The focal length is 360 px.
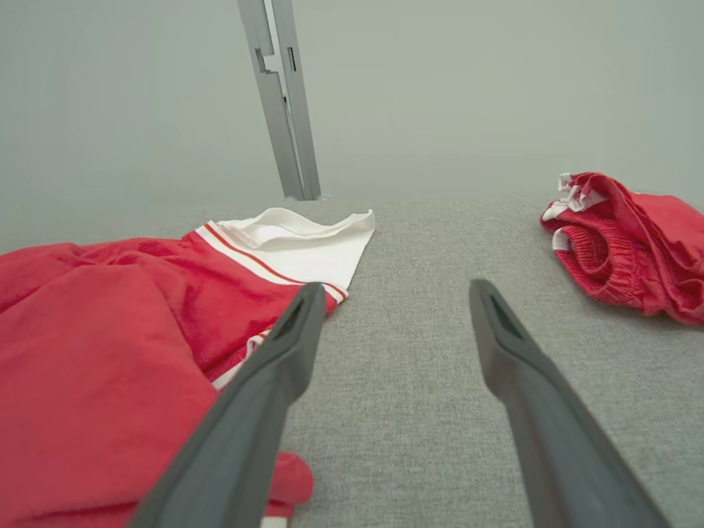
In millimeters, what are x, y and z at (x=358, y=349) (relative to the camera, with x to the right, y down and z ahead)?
(4, 52, 221)

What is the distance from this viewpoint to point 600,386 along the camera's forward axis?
0.601 feet

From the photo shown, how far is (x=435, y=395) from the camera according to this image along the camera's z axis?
0.19 meters

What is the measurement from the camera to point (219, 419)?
0.224 ft

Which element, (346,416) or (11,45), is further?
(11,45)

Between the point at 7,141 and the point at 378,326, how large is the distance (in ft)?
2.91

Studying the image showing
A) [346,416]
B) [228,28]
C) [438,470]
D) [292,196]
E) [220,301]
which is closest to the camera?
[438,470]

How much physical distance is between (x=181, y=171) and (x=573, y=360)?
74.0 cm

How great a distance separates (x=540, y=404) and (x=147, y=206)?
2.819ft

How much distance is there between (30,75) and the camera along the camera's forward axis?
25.65 inches

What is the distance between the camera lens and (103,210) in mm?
796

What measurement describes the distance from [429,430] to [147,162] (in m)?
0.75

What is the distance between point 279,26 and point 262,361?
2.093 ft

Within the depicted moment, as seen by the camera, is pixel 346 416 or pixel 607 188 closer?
pixel 346 416

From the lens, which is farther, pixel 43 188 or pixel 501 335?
pixel 43 188

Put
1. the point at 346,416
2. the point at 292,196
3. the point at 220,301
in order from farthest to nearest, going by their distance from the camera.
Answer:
1. the point at 292,196
2. the point at 220,301
3. the point at 346,416

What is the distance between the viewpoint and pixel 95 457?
153 millimetres

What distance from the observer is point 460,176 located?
67.8 centimetres

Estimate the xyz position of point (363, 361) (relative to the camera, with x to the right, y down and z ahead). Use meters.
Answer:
(0.007, 0.057, 0.213)

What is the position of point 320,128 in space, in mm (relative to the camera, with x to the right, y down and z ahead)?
(-55, -243, 657)

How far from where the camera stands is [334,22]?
0.56 meters

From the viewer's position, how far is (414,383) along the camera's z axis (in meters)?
0.20

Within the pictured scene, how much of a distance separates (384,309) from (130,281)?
0.501 feet
